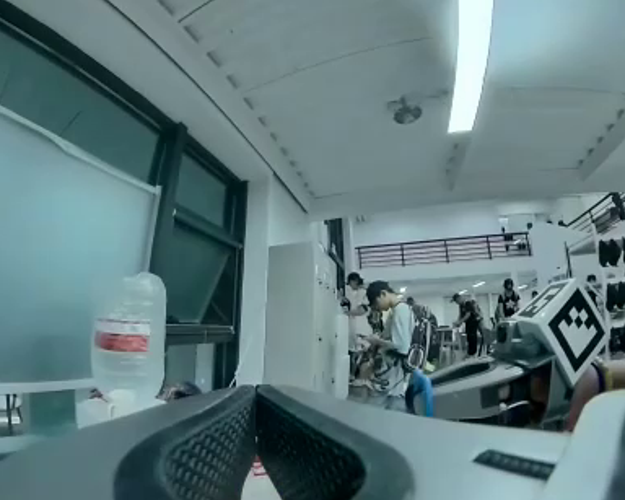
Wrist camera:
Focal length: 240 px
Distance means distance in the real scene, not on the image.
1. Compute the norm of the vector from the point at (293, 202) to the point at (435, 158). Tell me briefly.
approx 1.68 m
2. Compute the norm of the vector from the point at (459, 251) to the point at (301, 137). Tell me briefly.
approx 7.06 m
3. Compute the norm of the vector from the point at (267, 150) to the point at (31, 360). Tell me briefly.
approx 2.35 m
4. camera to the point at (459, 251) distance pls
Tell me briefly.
Roughly 7.52 m from the viewpoint.
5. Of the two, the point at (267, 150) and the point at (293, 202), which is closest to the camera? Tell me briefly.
That would be the point at (267, 150).
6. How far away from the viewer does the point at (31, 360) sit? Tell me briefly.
Depth: 0.55 m.
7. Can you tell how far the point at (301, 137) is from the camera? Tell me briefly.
It's about 2.31 m away.
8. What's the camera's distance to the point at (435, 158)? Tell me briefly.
The camera is 2.68 m from the point at (435, 158).
